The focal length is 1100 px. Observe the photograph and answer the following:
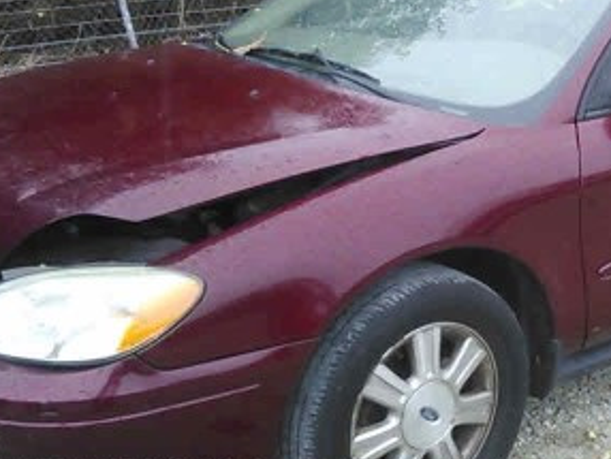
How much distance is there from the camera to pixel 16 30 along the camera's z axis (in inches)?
297

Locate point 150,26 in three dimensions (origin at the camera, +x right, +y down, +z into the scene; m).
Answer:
(-1.07, -1.42, 7.83)

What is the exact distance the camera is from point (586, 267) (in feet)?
9.66

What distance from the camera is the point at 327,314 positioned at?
98.9 inches

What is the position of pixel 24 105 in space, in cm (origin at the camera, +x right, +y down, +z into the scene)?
(-77, -34, 313)

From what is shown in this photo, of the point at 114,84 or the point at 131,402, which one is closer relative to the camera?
the point at 131,402

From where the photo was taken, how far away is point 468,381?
2.82m

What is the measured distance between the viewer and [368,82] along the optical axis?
310 centimetres

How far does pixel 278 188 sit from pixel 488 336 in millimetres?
657

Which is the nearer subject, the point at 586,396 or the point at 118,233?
the point at 118,233

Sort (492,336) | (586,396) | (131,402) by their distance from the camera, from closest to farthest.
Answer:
(131,402) → (492,336) → (586,396)

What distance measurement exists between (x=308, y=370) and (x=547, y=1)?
136 centimetres

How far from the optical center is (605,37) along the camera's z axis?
297 cm

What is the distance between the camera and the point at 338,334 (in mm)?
2548

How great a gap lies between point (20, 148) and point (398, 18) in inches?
47.7

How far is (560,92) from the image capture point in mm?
2904

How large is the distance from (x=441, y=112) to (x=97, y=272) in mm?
1007

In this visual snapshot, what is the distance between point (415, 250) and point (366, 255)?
14 centimetres

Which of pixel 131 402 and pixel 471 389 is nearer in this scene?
pixel 131 402

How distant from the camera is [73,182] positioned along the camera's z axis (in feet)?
8.46

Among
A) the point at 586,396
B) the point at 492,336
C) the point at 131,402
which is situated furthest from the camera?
the point at 586,396

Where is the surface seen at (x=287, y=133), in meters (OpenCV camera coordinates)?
(-0.04, -0.24, 2.77)

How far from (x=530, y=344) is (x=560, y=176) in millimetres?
505
